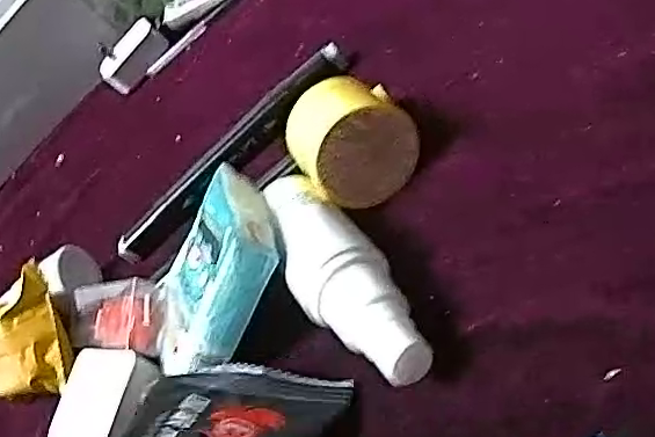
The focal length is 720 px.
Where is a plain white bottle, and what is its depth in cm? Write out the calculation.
Position in the image: (340, 283)
Edge pixels: (304, 308), (383, 256)
Apparent size = sqrt((383 - 304)^2 + (308 - 256)^2) = 95 px
Actual size ≈ 2.9 cm
Distance = focal length * actual size / apparent size = 720 * 2.9 / 95 = 22.0 cm
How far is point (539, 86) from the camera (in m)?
0.24
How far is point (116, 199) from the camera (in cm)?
39.6
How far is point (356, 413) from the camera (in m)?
0.21
